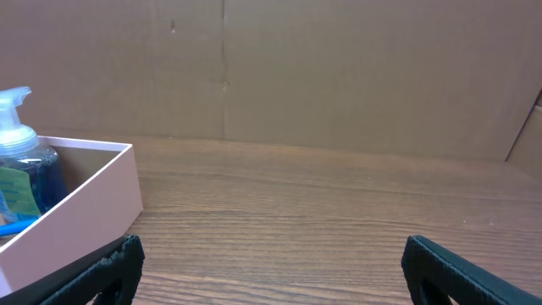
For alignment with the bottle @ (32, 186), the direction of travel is left.
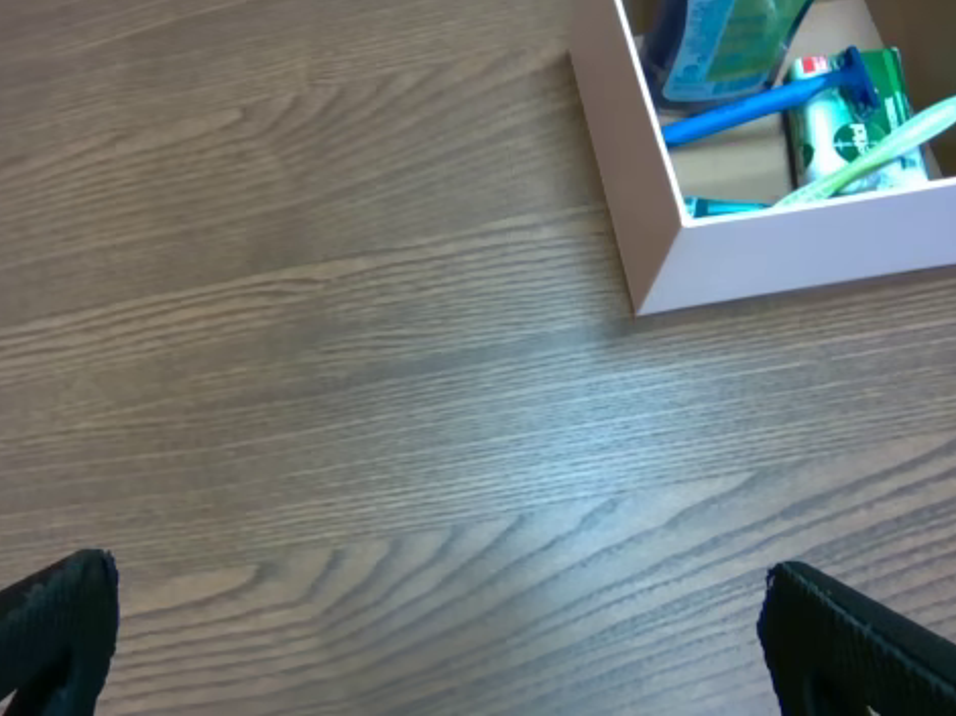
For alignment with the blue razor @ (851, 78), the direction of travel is right.
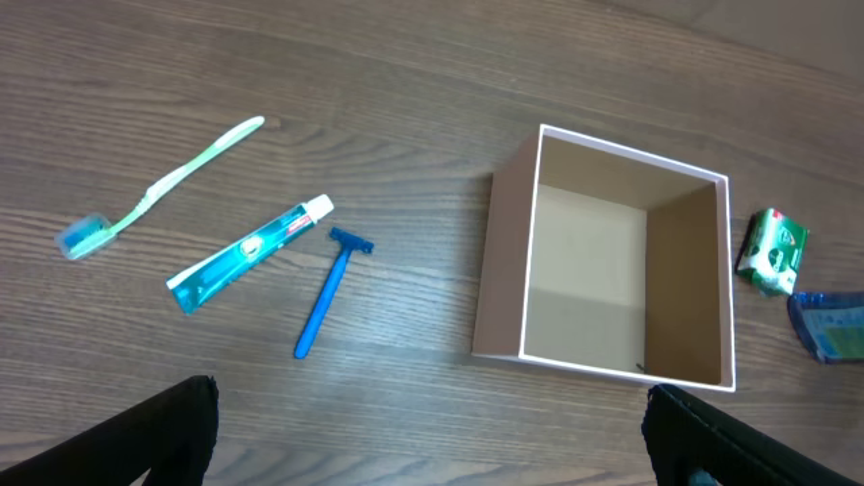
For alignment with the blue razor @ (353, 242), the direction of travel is left.
